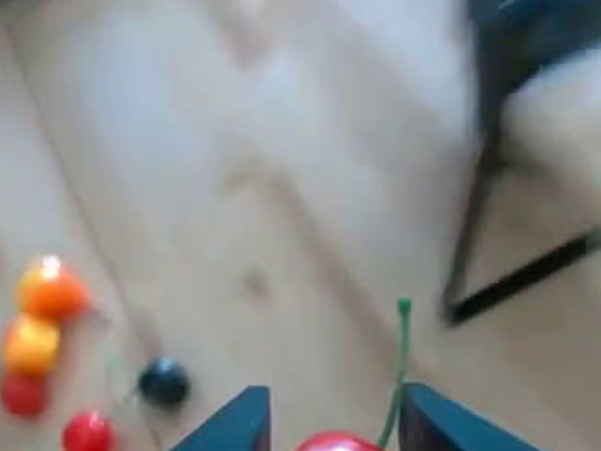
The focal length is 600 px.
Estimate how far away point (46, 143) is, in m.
0.399
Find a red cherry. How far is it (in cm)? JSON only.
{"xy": [88, 428], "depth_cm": 28.2}
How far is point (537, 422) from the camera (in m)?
0.274
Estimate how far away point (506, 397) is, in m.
0.281
